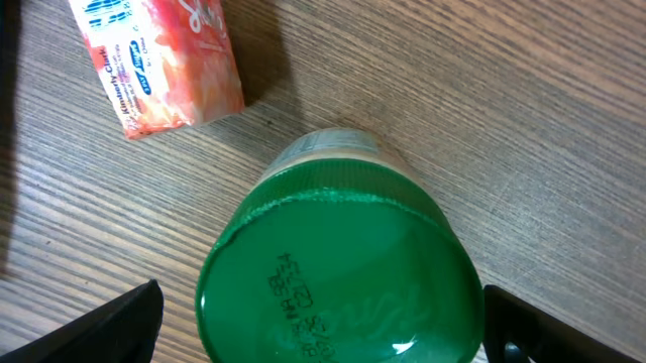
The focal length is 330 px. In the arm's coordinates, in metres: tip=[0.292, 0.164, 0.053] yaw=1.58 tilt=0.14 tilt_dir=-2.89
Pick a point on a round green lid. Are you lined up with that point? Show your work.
Round green lid: at (339, 282)
Going straight down, the gripper lands at: (319, 300)
Gap right in the picture ≈ 0.005 m
Gap up in the picture ≈ 0.018 m
Picture right, in the arm's axes = (cos(yaw), sin(yaw)) = (cos(1.58), sin(1.58)) = (-0.009, 1.000)
Picture up, in the arm's axes = (-sin(yaw), cos(yaw)) = (-1.000, -0.009)
Move = gap right × picture right + gap up × picture up = 0.005 × (-0.009, 1.000) + 0.018 × (-1.000, -0.009) = (-0.018, 0.005) m
Target = tip + move = (0.292, 0.164) + (-0.018, 0.005) = (0.274, 0.169) m
Distance to move = √((-0.018)² + 0.005²) = 0.019 m
Lined up (within 0.02 m)? 0.019 < 0.02, so yes
